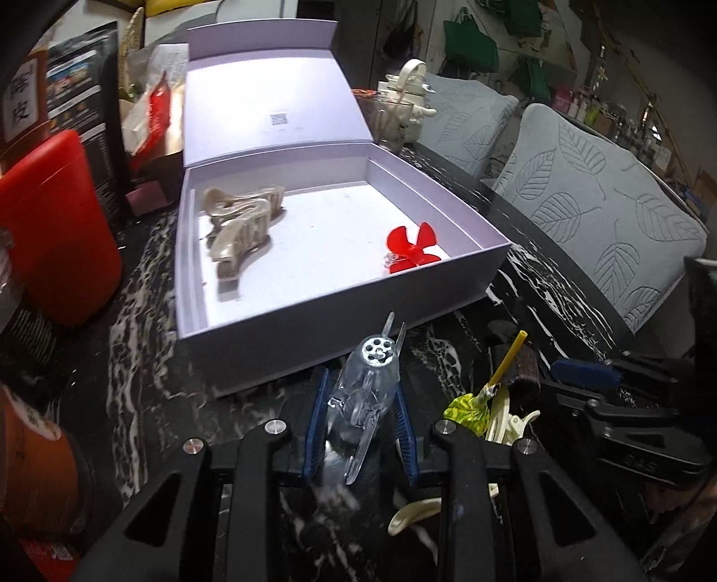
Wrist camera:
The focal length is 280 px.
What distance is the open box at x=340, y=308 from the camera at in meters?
approx. 0.137 m
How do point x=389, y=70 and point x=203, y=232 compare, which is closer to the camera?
point x=203, y=232
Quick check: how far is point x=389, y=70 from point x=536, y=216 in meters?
approx. 2.305 m
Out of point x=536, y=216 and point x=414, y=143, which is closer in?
point x=536, y=216
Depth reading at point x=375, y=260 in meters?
approx. 0.233 m
